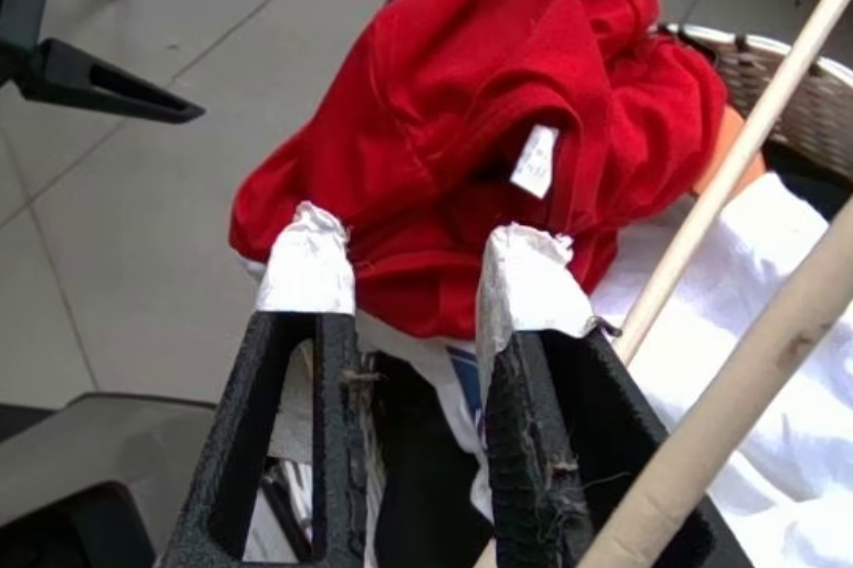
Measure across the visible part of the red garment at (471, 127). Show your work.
True size ≈ 16.4 cm
Edge pixels: (366, 27), (611, 260)
Apparent size = sqrt((611 - 366)^2 + (260 - 27)^2) = 338 px
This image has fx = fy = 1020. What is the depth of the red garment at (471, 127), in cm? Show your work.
Depth = focal length * true size / apparent size = 1020 * 16.4 / 338 = 49.5 cm
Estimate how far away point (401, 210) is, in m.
0.499
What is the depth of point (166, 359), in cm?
107.5
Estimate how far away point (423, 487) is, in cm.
52.9
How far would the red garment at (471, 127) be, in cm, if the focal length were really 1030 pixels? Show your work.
Depth = focal length * true size / apparent size = 1030 * 16.4 / 338 = 50.0 cm
